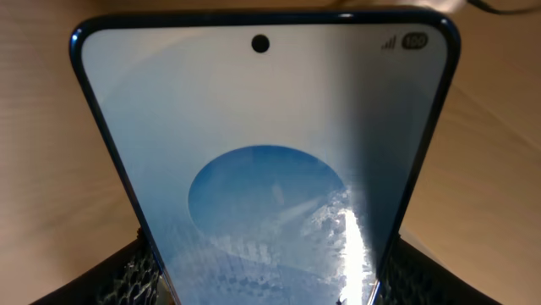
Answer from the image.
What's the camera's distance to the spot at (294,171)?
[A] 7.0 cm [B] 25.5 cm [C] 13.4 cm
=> [A] 7.0 cm
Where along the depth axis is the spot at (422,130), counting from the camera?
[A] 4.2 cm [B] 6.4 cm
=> [B] 6.4 cm
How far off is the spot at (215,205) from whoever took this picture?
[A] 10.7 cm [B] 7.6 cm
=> [B] 7.6 cm
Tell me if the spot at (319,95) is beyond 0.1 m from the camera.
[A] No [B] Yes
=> [A] No
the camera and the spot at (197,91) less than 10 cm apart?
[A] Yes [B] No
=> [A] Yes
